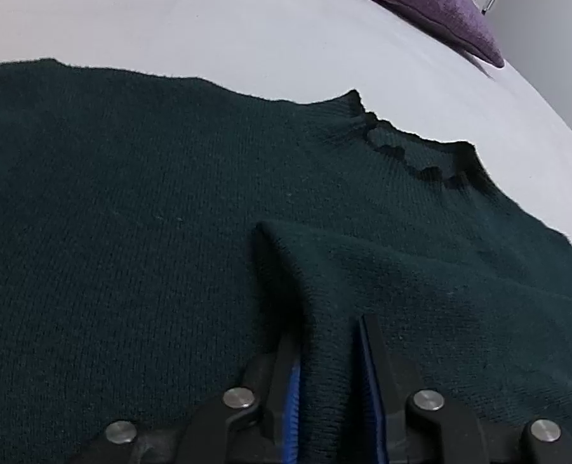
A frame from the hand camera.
1. Along the camera's depth axis, how much farther is the surface at [184, 64] than the surface at [33, 301], in mm?
115 millimetres.
2. Work out how far the surface at [263, 300] is from the camera's viewpoint. Use mm.
120 millimetres.
3. I'd like the distance from the camera to the surface at [193, 298]. Use mm.
111 millimetres.
